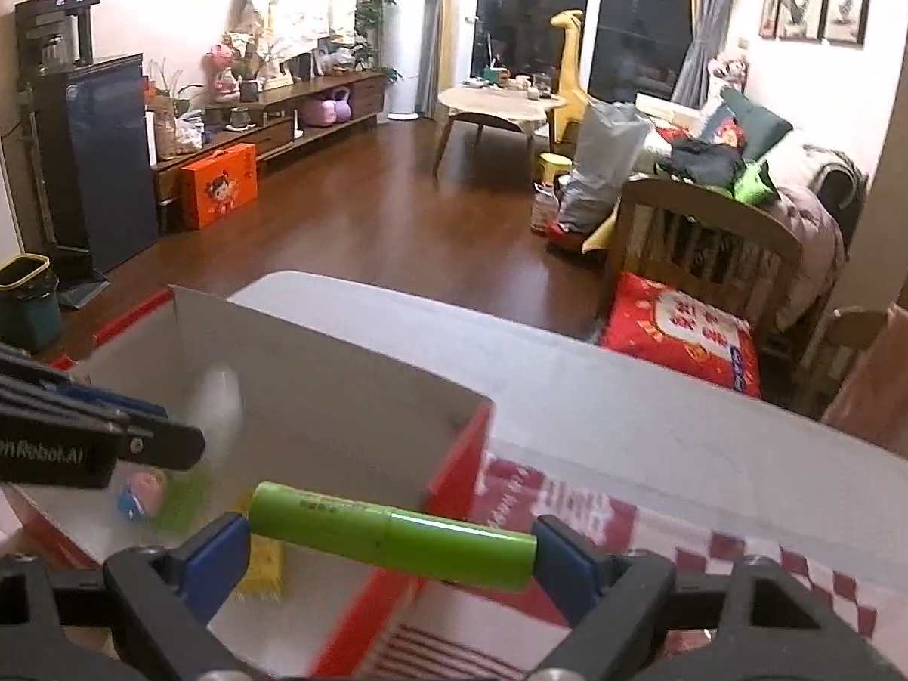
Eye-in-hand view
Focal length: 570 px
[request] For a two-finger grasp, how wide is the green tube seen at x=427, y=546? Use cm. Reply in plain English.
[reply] Side to side, the width of the green tube seen at x=427, y=546 is about 1.5 cm.
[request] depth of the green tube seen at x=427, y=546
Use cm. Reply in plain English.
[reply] The distance from the camera to the green tube seen at x=427, y=546 is 13.0 cm.
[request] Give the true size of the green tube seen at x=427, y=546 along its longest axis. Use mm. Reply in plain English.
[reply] Physically, the green tube seen at x=427, y=546 is about 71 mm in length.
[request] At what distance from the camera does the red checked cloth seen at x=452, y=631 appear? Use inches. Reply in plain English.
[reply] The z-distance from the camera to the red checked cloth seen at x=452, y=631 is 13.1 in.
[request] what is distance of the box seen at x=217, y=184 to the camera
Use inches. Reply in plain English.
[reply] The distance from the camera to the box seen at x=217, y=184 is 98.6 in.
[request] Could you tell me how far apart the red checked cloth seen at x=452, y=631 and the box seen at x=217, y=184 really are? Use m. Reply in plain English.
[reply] The vector from the red checked cloth seen at x=452, y=631 to the box seen at x=217, y=184 has a length of 2.615 m.
